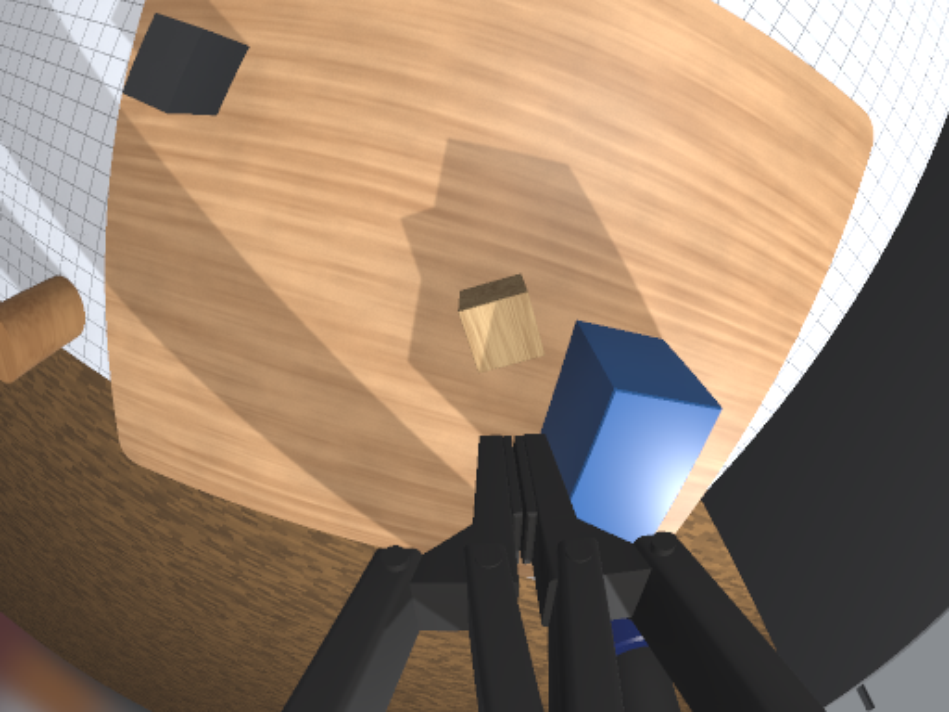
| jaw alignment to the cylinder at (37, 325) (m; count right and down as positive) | (-0.27, -0.01) |
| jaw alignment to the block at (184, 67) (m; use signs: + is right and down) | (-0.13, -0.12) |
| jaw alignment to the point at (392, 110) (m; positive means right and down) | (-0.04, -0.09) |
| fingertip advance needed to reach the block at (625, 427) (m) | 0.06 |
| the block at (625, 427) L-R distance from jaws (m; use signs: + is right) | 0.05 |
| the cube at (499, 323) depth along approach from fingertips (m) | 0.10 |
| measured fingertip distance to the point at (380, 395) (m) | 0.16 |
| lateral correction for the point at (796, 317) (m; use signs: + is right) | 0.19 |
